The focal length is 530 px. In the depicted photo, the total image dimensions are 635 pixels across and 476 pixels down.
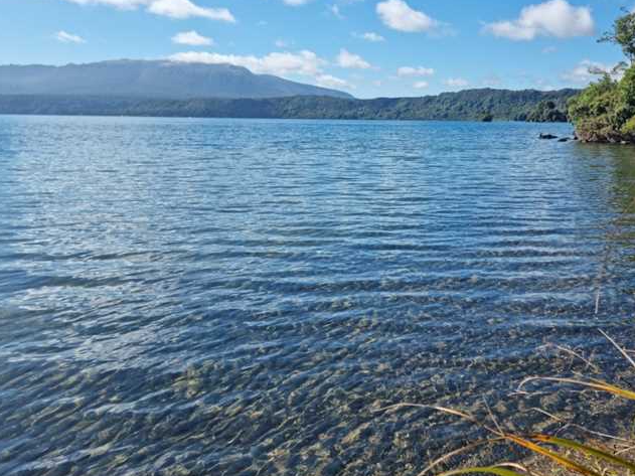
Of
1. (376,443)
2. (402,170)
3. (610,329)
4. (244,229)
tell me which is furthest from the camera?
(402,170)

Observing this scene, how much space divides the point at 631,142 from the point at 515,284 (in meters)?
67.2

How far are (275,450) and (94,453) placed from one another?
222cm

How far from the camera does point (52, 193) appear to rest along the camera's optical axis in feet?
88.6

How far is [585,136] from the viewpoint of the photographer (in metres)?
74.9

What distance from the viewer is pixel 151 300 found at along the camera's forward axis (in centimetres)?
1183

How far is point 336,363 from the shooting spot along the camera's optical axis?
29.0 feet

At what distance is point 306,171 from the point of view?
3932cm

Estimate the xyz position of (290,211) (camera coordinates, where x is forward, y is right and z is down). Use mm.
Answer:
(22469, -1126, -1118)

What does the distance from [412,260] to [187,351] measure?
746cm

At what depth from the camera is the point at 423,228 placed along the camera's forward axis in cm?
1915

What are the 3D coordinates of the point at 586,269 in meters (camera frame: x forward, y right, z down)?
(13.61, 7.08, 0.82)

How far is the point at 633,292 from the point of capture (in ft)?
39.3

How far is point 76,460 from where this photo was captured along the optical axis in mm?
6678

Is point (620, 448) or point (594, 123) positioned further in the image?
point (594, 123)

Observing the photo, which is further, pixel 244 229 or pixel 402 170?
pixel 402 170

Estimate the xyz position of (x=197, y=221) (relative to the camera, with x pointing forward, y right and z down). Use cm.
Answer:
(2024, -448, -62)

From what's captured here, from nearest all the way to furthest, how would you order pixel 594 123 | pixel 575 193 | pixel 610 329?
pixel 610 329, pixel 575 193, pixel 594 123

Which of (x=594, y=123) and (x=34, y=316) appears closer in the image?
(x=34, y=316)

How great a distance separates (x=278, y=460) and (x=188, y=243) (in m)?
11.3

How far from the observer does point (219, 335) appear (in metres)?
10.0

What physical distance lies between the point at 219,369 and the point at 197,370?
1.15 feet

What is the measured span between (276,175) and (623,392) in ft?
114
